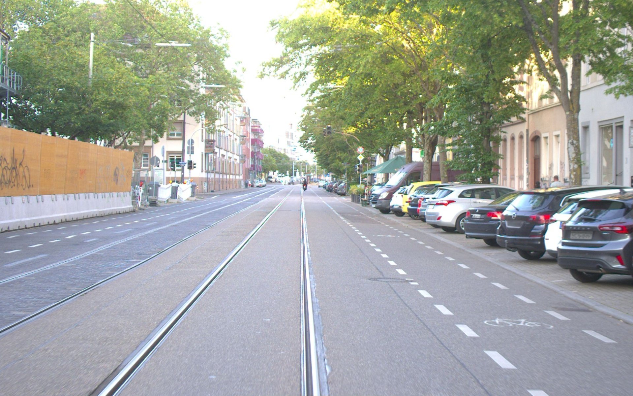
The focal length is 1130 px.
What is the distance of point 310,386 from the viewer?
28.3 feet

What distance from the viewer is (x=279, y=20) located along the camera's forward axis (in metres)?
56.2

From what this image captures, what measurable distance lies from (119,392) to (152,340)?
2.72 m

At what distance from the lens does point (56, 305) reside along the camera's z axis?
14110mm

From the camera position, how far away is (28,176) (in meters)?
34.6

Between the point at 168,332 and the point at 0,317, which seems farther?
the point at 0,317

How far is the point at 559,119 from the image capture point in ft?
158

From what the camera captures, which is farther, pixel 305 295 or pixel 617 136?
pixel 617 136

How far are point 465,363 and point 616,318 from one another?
5112 mm

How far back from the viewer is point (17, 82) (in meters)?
58.6

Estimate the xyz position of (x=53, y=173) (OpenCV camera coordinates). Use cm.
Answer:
(-877, -69, 3792)

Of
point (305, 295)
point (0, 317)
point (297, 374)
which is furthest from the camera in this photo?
point (305, 295)

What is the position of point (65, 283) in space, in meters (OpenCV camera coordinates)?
(-3.73, 1.34, 16.95)

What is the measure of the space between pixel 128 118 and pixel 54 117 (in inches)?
276

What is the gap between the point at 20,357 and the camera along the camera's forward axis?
388 inches

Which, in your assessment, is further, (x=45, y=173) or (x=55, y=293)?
(x=45, y=173)

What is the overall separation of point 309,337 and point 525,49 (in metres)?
19.3

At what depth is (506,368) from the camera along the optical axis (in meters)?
9.78

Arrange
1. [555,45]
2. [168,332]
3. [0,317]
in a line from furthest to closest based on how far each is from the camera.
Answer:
[555,45] → [0,317] → [168,332]

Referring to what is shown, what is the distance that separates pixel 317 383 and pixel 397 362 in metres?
1.30

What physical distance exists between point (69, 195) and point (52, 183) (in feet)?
8.55

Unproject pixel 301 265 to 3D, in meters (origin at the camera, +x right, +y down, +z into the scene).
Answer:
(-0.24, 1.29, 20.40)

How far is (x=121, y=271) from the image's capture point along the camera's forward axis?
64.1ft
